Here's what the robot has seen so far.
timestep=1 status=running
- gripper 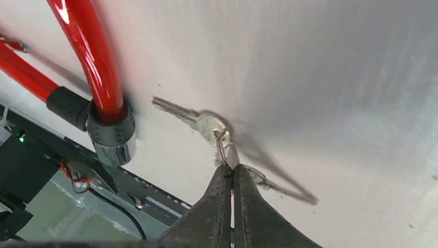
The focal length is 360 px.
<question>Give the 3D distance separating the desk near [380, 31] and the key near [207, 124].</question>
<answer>92 millimetres.</answer>
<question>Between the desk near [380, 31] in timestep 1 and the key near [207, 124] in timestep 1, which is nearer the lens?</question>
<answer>The desk.</answer>
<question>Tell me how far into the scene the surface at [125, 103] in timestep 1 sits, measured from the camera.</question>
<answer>182 millimetres.</answer>
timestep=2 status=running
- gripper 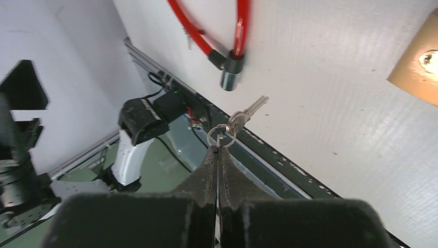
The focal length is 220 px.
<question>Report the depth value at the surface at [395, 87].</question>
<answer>160 millimetres.</answer>
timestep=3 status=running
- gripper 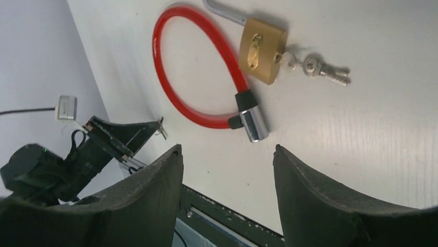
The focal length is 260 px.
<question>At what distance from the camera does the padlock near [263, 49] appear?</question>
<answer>249 millimetres.</answer>
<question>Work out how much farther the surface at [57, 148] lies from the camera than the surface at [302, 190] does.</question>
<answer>701 millimetres.</answer>
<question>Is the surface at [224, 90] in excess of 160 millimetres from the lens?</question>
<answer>Yep.</answer>
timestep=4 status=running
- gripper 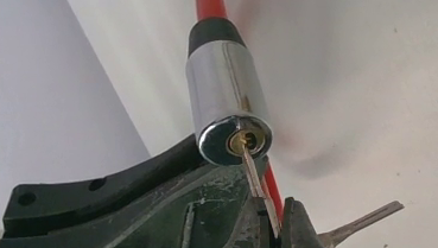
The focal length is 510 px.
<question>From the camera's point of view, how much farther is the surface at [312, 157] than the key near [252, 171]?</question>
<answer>191 millimetres.</answer>
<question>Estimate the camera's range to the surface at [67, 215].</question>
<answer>228 millimetres.</answer>
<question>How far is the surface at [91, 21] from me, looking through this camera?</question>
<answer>740 millimetres.</answer>
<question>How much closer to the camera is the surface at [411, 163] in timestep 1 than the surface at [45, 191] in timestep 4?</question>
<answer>137 millimetres.</answer>
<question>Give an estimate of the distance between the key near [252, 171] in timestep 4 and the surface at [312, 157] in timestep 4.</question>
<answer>199 millimetres.</answer>
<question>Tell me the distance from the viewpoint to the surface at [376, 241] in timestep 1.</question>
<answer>161 millimetres.</answer>
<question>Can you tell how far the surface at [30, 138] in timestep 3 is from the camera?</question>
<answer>744 millimetres.</answer>
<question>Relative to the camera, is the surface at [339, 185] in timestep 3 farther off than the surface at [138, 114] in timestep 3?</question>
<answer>Nope.</answer>
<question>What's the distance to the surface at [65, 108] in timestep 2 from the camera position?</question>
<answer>658 millimetres.</answer>
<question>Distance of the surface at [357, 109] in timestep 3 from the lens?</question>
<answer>216 millimetres.</answer>
